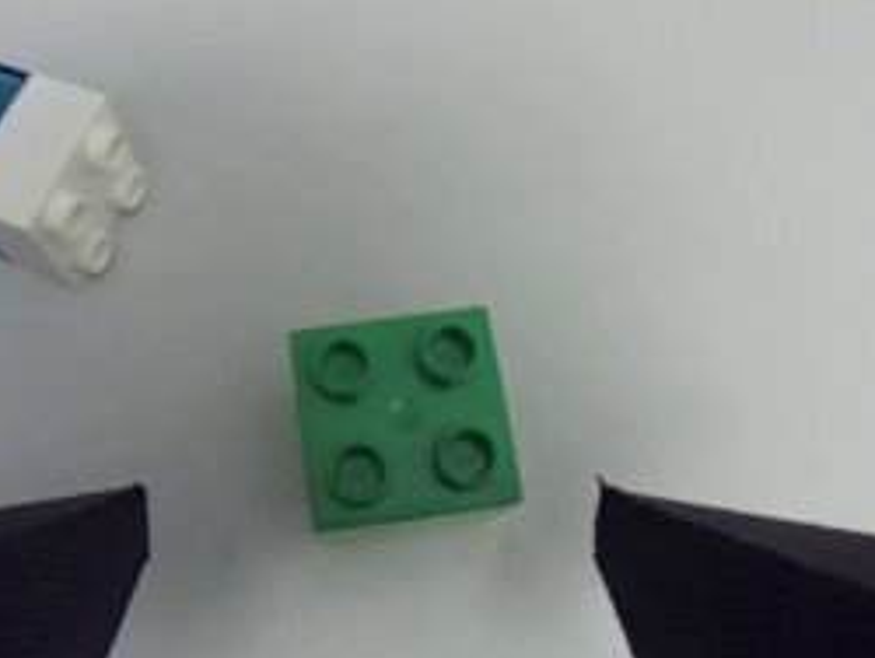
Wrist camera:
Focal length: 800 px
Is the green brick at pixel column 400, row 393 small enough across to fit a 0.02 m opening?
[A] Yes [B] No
B
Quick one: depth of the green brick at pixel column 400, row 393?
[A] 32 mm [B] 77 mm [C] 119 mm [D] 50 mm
C
